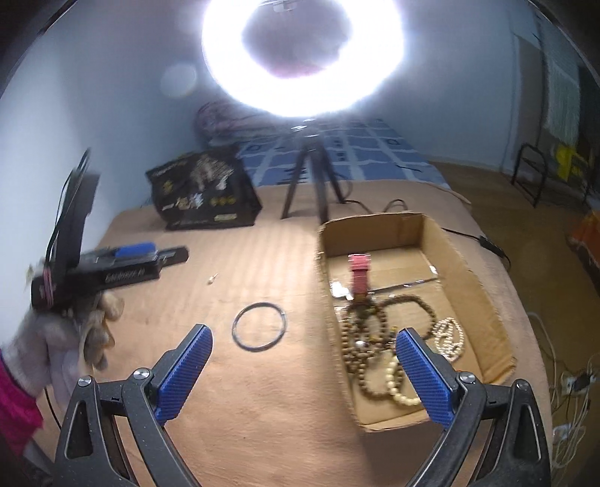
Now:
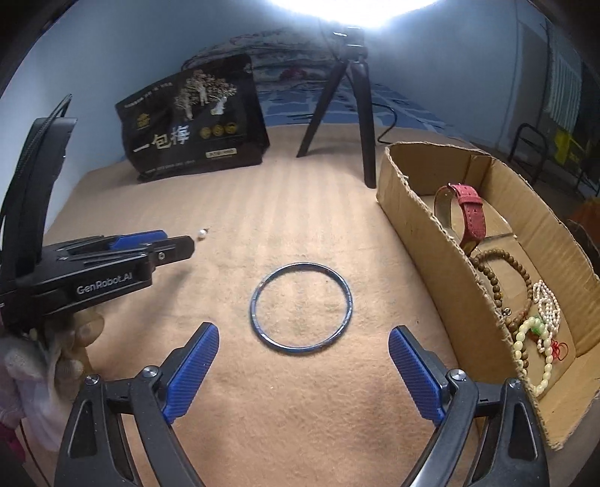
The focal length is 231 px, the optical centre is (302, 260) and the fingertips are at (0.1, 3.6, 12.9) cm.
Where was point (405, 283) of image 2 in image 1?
[322, 317]
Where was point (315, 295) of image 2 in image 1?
[267, 321]
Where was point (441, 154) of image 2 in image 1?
[370, 222]
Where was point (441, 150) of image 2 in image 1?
[370, 219]
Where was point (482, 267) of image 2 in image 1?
[380, 310]
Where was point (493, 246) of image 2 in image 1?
[407, 291]
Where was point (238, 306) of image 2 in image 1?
[227, 324]
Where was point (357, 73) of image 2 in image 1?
[314, 158]
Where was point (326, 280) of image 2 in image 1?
[275, 313]
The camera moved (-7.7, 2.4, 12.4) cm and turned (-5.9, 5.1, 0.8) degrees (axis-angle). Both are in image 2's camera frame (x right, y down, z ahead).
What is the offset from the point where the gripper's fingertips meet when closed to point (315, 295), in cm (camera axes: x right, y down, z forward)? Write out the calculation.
Match in image 1: (267, 321)
Lens distortion: small
Corrected for the turn = (267, 321) rotated by (5.9, -5.1, -0.8) degrees = (247, 298)
Disparity in x = 247 - 315 = -68 px
Pixels from centre = 247 - 302 = -55 px
Depth = (focal length * move right - pixels from centre * move ahead) / disparity = (231 * (-7.7) - (-55) * 12.4) / (-68) = (-1778.7 - (-682)) / (-68) = -1096.7 / (-68) = 16.1 cm
Right of the camera = (x - centre x) * depth / focal length = (315 - 302) * 16.1 / 231 = 0.9 cm
Down from the camera = (y - centre y) * depth / focal length = (295 - 260) * 16.1 / 231 = 2.4 cm
From the fingertips = (right, down, depth) - fingertips = (0.9, 2.4, 16.1) - (0.1, 3.6, 12.9) = (0.8, -1.2, 3.2) cm
Between the fingers? no
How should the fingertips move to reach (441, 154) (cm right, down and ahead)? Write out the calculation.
Match in image 1: (370, 222)
Lens distortion: too large to triangulate
Depth by eye ≈ 19.2 cm
Right of the camera ≈ 14.7 cm
Down from the camera ≈ -11.2 cm
From the fingertips = (right, down, depth) - fingertips = (14.7, -11.2, 19.2) - (0.1, 3.6, 12.9) = (14.6, -14.8, 6.3) cm
Between the fingers? no
